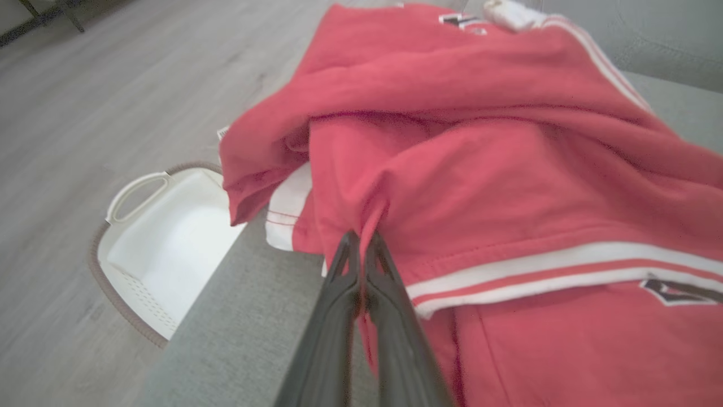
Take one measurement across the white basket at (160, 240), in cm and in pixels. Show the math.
Real span ≈ 25.2 cm
Endpoints: (116, 307), (211, 164)
Apparent span = √((211 − 116)² + (307 − 164)²) = 172 px
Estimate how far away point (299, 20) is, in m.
1.050
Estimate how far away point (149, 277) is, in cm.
45.1
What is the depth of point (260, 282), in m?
0.146
